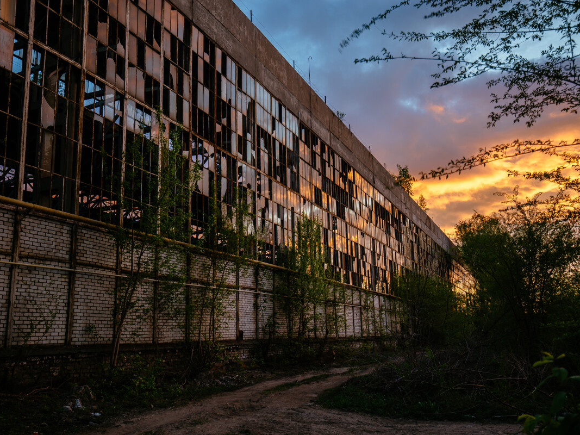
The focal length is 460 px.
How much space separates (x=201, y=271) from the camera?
15.8 metres

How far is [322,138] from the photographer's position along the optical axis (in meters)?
29.7

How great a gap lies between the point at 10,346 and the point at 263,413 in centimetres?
542

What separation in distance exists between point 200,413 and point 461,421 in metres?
5.11

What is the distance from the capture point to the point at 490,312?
18.6m

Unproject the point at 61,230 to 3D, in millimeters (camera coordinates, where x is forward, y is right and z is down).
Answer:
(10875, -5490, 307)

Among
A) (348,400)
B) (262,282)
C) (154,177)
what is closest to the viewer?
(348,400)

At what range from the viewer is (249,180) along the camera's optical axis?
20.3 metres

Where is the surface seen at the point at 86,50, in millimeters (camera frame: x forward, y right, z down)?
(12374, -5554, -4551)

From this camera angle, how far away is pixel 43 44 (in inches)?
440

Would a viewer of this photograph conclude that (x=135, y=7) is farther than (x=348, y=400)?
Yes

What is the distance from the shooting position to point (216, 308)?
15.6 metres

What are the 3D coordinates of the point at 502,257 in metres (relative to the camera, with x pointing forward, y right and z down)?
(16.75, 7.64, 1.44)

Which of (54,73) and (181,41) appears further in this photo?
(181,41)

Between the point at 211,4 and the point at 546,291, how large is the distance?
1667 cm

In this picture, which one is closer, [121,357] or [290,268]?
[121,357]

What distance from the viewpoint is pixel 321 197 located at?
2840cm

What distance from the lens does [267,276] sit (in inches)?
810

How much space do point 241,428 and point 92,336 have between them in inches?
212

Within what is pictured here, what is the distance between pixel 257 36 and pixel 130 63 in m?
9.89

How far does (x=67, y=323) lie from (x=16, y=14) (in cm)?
734

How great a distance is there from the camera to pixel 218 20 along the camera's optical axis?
62.8ft

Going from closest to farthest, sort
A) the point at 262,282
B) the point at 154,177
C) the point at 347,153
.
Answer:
the point at 154,177 < the point at 262,282 < the point at 347,153
